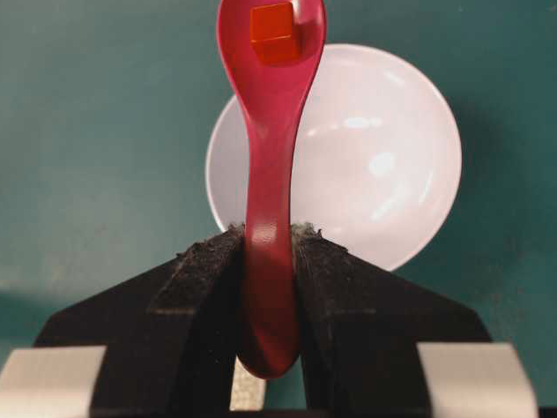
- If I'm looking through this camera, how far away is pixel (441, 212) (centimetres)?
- 33.4 cm
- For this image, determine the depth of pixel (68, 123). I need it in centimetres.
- 49.1 cm
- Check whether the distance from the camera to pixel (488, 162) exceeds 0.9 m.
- no
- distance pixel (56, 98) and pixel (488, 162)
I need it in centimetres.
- 36.1 cm
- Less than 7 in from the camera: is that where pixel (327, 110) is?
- no
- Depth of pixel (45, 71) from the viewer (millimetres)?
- 515 mm
